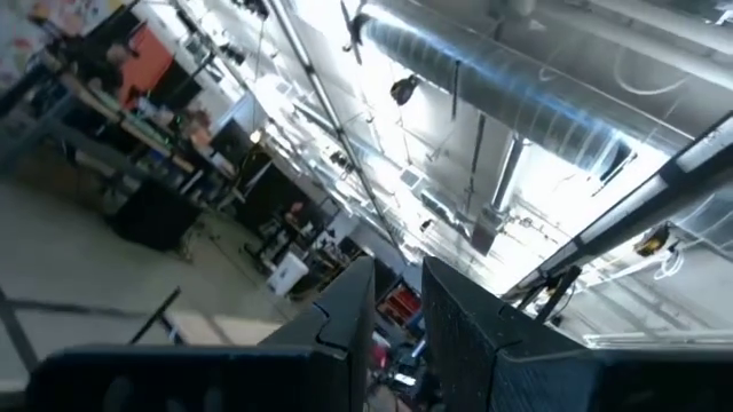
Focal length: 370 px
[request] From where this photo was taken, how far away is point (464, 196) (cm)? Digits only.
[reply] 441.5
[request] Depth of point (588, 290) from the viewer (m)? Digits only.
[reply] 4.168
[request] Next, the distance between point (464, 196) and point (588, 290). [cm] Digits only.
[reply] 173.9
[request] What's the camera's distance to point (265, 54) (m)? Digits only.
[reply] 4.520
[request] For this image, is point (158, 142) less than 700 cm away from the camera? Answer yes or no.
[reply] Yes.
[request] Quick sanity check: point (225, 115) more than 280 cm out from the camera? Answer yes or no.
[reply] Yes.
